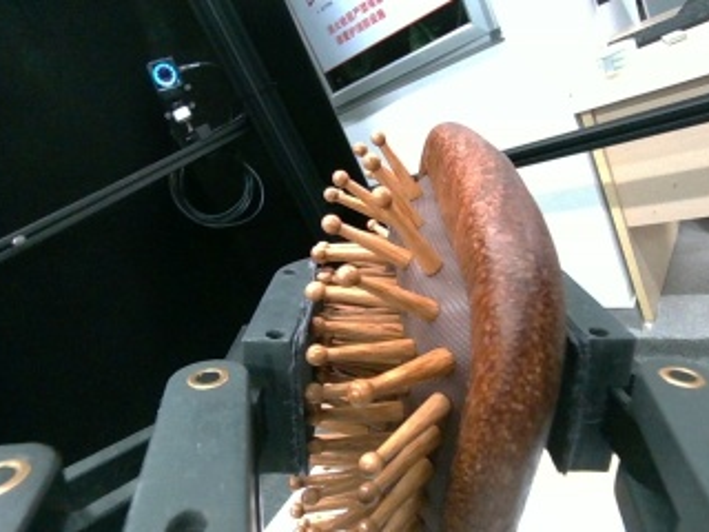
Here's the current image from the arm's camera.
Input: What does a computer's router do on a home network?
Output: It passes data between the devices on the home network and the internet.
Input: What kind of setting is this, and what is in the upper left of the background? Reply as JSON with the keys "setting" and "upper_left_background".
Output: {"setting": "indoor room, possibly a lab or workshop", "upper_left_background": "black backdrop with a small device showing a glowing blue ring"}
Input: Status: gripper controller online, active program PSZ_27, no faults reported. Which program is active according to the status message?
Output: PSZ_27
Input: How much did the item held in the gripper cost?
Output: I can't tell its price from the photo.
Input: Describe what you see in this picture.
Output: A dark gripper holds a brown wooden hairbrush with round-tipped wooden bristles pointing to the left. Behind it are a black backdrop with a small device that has a glowing blue ring, a sign with red writing, and a light wooden desk against a white wall.
Input: Can you measure the hairbrush near (492, 333) to the surface at (280, 165)?
Output: 141.9 cm
